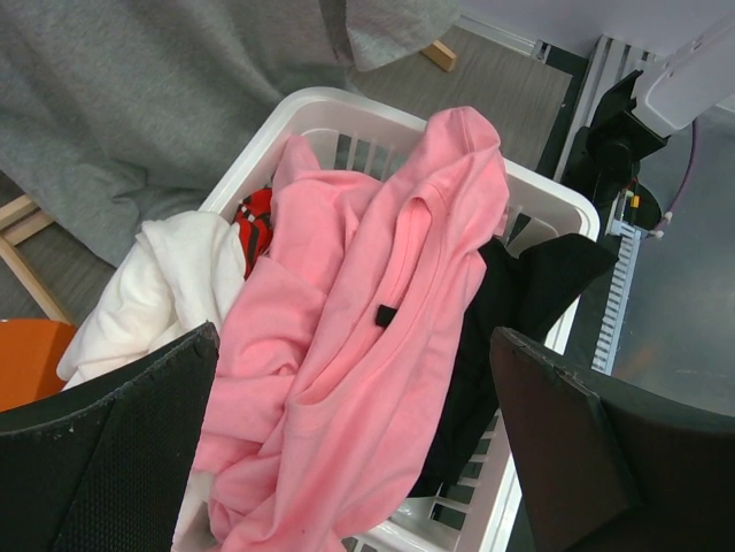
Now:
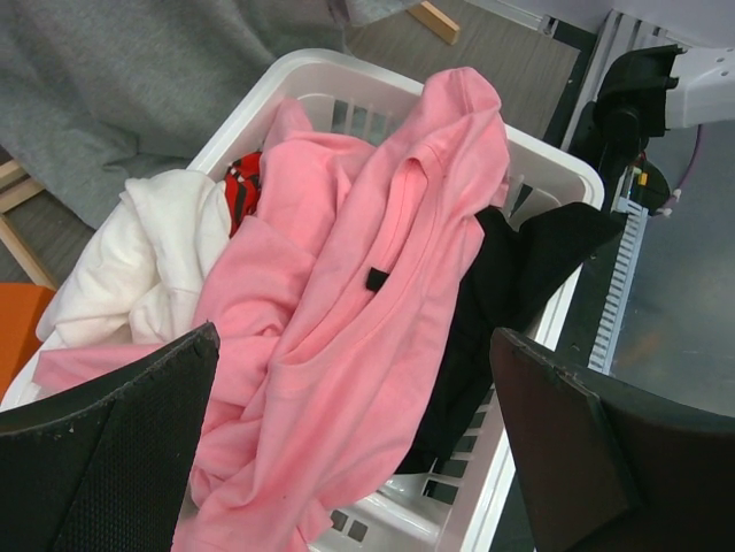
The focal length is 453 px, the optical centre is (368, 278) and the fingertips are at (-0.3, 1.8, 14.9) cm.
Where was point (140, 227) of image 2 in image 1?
[158, 268]
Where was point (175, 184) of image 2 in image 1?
[190, 226]
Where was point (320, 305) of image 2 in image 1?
[333, 342]
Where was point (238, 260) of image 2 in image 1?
[253, 302]
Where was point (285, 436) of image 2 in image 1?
[303, 472]
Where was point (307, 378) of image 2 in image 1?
[322, 417]
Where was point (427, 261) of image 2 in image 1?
[433, 296]
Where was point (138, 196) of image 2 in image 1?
[155, 238]
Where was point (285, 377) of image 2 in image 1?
[302, 417]
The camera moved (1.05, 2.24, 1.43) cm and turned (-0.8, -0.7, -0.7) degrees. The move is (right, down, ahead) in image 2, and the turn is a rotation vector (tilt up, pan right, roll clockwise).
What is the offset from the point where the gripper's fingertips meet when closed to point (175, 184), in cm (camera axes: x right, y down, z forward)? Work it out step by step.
Match in image 1: (190, 226)
Lens distortion: small
Corrected for the turn = (190, 226) rotated by (0.8, 0.7, 0.7) degrees = (197, 218)
Disparity in y = 218 − 184 = 34 px
Pixels from centre = 218 − 278 = -60 px
Depth = (focal length × move down − pixels from centre × move ahead) / disparity = (453 × 2.24 − (-60) × 1.43) / 34 = (1014.72 − (-85.8)) / 34 = 1100.52 / 34 = 32.4 cm
Right of the camera ≈ -14.0 cm
Down from the camera ≈ -6.8 cm
Offset = (right, down, depth) − fingertips = (-14.0, -6.8, 32.4) − (-0.3, 1.8, 14.9) = (-13.7, -8.6, 17.5) cm
Would the fingertips close on that exact spot? no
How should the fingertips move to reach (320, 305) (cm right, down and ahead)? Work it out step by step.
Match in image 1: (333, 342)
Lens distortion: small
Corrected for the turn = (333, 342) rotated by (0.8, 0.7, 0.7) degrees = (338, 335)
Disparity in y = 335 − 305 = 30 px
Pixels from centre = 335 − 278 = 57 px
Depth = (focal length × move down − pixels from centre × move ahead) / disparity = (453 × 2.24 − 57 × 1.43) / 30 = (1014.72 − 81.51) / 30 = 933.21 / 30 = 31.1 cm
Right of the camera = (x − centre x) × depth / focal length = (320 − 368) × 31.1 / 453 = -3.3 cm
Down from the camera = (y − centre y) × depth / focal length = (305 − 278) × 31.1 / 453 = 1.9 cm
Offset = (right, down, depth) − fingertips = (-3.3, 1.9, 31.1) − (-0.3, 1.8, 14.9) = (-3.0, 0.1, 16.2) cm
Would the fingertips close on that exact spot? no
